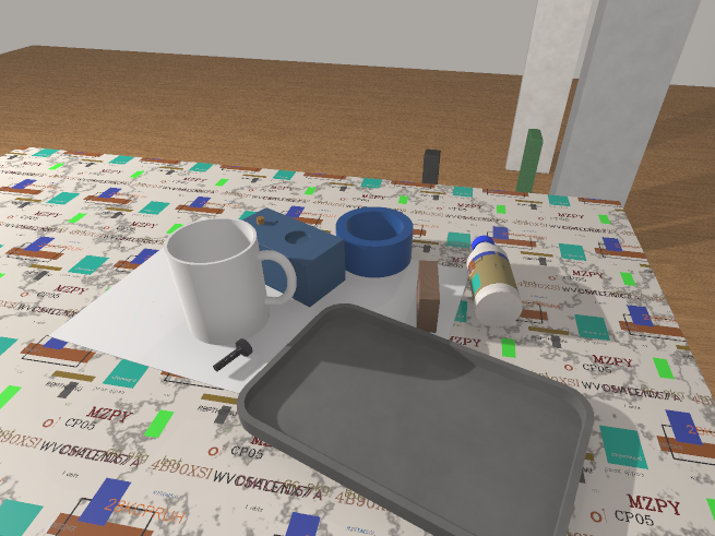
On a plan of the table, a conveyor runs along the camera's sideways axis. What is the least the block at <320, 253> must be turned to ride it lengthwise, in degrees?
38 deg
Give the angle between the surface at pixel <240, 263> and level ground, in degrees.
90 deg
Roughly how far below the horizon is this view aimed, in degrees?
35 deg
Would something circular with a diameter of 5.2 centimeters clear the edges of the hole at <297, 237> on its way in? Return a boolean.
False
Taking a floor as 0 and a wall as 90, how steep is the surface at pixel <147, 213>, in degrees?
0 deg
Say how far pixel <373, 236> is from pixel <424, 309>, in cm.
20.0 centimeters
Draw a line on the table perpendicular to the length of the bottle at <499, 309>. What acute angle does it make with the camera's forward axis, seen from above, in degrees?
86 deg
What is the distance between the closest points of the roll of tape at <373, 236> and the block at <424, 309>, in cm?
4.5 centimeters
